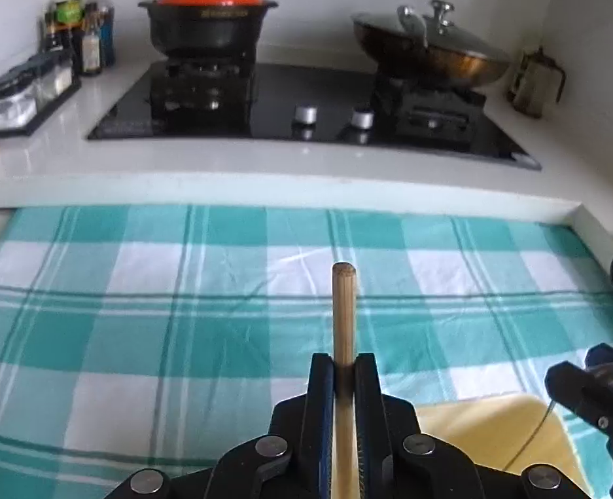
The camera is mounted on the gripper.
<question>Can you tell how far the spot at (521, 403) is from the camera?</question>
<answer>200mm</answer>
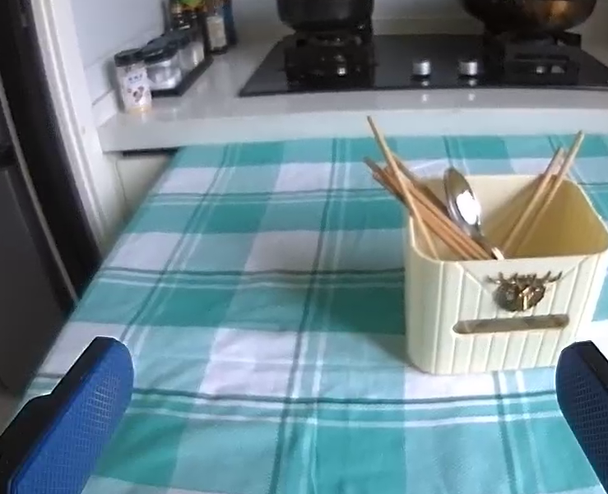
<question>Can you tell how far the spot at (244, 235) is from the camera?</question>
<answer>627mm</answer>
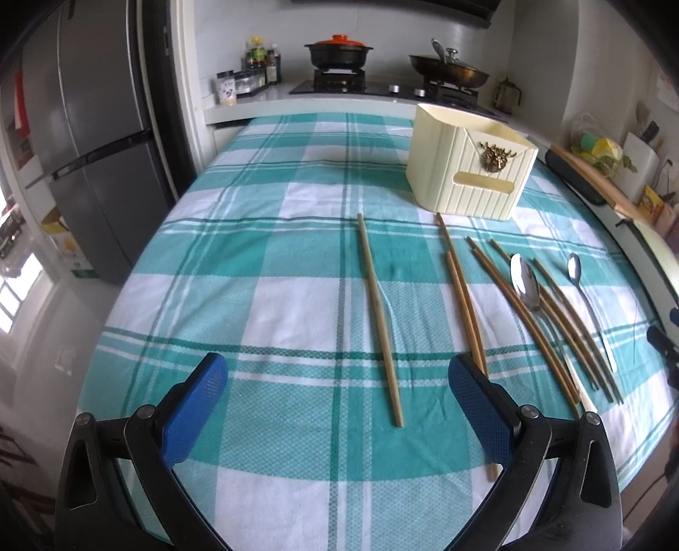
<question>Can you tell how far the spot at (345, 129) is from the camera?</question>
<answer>549mm</answer>
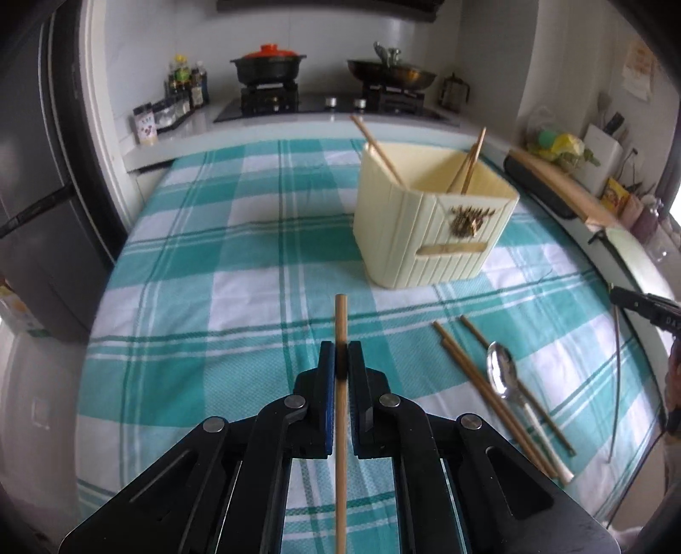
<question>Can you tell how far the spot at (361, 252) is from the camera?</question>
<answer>326mm</answer>
